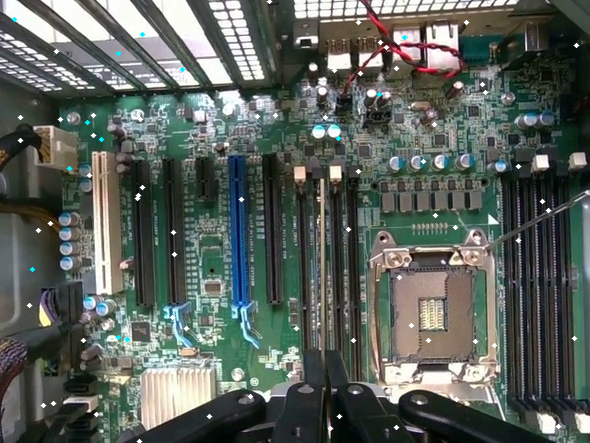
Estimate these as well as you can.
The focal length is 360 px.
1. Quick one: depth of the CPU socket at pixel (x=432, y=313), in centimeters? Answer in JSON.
{"estimate_cm": 22.1}
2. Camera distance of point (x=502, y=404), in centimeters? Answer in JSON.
{"estimate_cm": 22.0}
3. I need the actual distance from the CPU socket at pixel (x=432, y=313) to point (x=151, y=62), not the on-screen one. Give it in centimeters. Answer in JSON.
{"estimate_cm": 21.3}
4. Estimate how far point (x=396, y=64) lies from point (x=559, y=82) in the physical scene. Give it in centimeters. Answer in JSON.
{"estimate_cm": 10.5}
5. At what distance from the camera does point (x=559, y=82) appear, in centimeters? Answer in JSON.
{"estimate_cm": 21.7}
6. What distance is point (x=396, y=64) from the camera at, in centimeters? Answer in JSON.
{"estimate_cm": 20.0}
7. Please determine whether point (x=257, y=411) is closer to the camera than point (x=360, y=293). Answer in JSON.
{"estimate": true}
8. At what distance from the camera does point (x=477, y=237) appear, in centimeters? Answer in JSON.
{"estimate_cm": 22.1}
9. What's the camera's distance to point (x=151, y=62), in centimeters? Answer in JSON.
{"estimate_cm": 18.7}
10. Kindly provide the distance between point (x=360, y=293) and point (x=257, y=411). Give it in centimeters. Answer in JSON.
{"estimate_cm": 14.2}
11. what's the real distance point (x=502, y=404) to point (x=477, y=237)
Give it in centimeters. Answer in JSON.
{"estimate_cm": 10.4}
